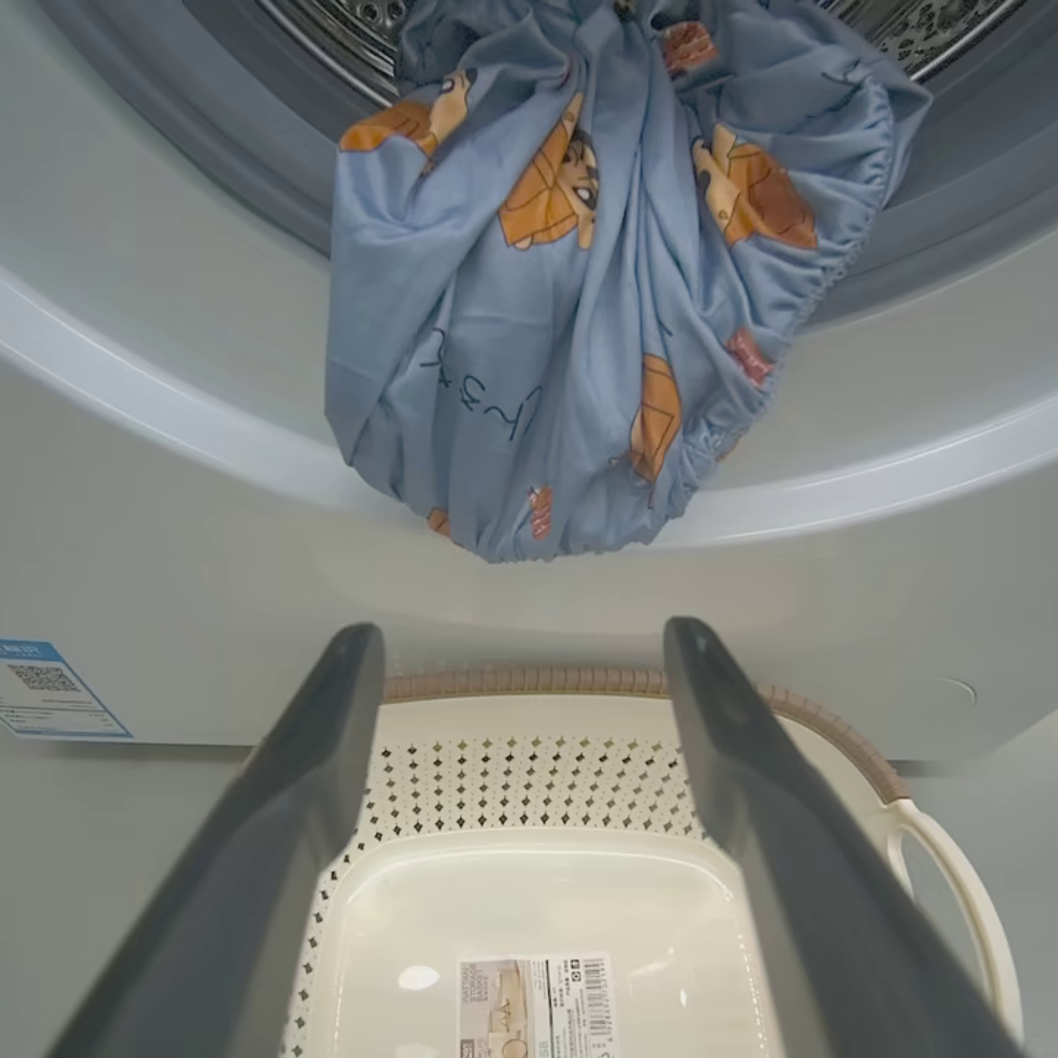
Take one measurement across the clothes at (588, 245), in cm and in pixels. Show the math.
True size ≈ 12.4 cm
Endpoints: (374, 116), (779, 360)
Size in pixels = √((779 - 374)² + (360 - 116)²) = 473 px
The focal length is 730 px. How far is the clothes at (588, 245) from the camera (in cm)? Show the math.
Depth = focal length × true size / size in pixels = 730 × 12.4 / 473 = 19.1 cm
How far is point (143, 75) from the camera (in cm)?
17.6
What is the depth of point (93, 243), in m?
0.208
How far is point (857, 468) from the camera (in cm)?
26.8
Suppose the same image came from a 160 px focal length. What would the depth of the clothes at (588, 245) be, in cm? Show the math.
Depth = focal length × true size / size in pixels = 160 × 12.4 / 473 = 4.2 cm
